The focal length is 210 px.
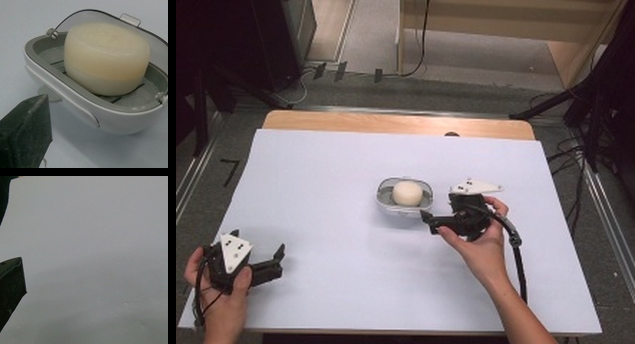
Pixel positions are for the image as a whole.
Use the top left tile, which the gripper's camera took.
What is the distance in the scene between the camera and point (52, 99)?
0.528 ft

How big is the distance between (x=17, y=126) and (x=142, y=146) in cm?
12.7

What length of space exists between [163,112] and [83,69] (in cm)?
8.6

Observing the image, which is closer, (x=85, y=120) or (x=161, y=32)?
(x=85, y=120)

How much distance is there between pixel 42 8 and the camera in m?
0.33

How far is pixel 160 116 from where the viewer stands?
0.599 feet

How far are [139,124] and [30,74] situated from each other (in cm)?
9.4

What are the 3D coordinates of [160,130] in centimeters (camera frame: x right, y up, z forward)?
(6.6, -4.0, 17.5)

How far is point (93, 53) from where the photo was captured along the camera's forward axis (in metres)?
0.15

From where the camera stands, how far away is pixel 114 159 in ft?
0.56

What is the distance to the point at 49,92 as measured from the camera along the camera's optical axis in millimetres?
162

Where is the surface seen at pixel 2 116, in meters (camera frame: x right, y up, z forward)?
(-0.082, -0.034, 0.228)

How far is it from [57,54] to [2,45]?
5.00 inches

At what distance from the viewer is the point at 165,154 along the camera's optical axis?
0.16 metres

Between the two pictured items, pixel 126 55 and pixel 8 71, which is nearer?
pixel 126 55

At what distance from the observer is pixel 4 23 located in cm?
32.9

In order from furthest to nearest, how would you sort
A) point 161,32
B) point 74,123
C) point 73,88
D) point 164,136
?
point 161,32, point 74,123, point 164,136, point 73,88
